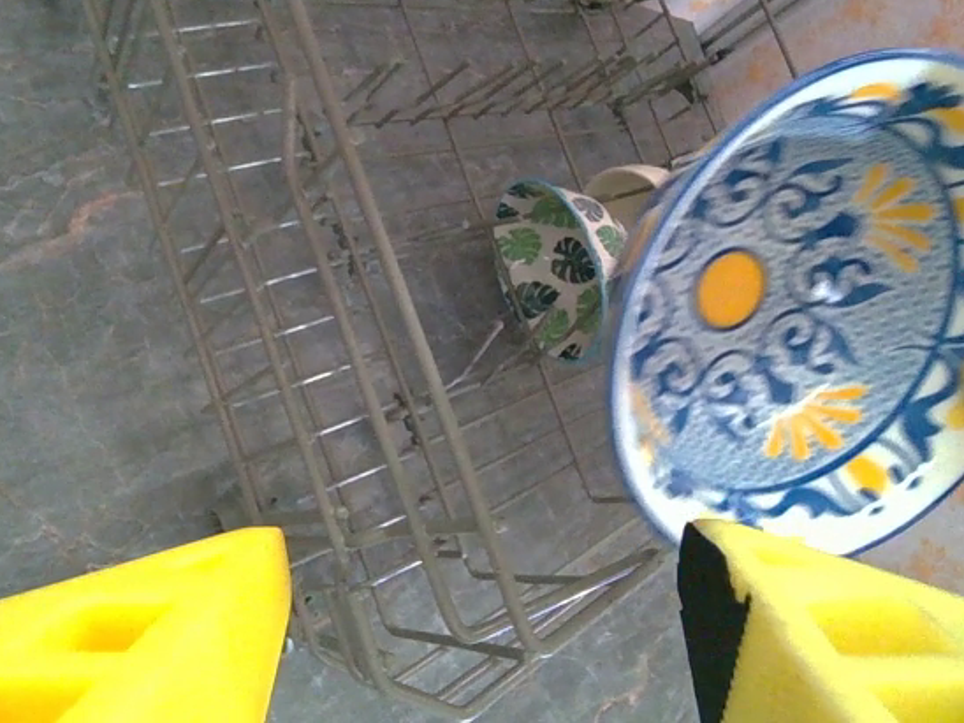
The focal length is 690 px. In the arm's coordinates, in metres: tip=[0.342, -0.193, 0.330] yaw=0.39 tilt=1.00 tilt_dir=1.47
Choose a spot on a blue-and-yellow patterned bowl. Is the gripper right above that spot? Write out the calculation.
Blue-and-yellow patterned bowl: pixel (811, 282)
Going straight down, the gripper lands at: (108, 579)
Offset right in the picture ~ 0.121 m
Offset up in the picture ~ 0.074 m
Picture right, in the arm's axes = (cos(yaw), sin(yaw)) = (cos(0.39), sin(0.39)) = (0.925, 0.380)
Picture up, in the arm's axes = (-sin(yaw), cos(yaw)) = (-0.380, 0.925)
Move = offset right * picture right + offset up * picture up = 0.121 * (0.925, 0.380) + 0.074 * (-0.380, 0.925) = (0.084, 0.114) m
Target = tip + move = (0.342, -0.193) + (0.084, 0.114) = (0.426, -0.079) m
Distance to move = sqrt(0.084**2 + 0.114**2) = 0.142 m
Lined up (within 0.02 m)? 0.142 >= 0.02, so no
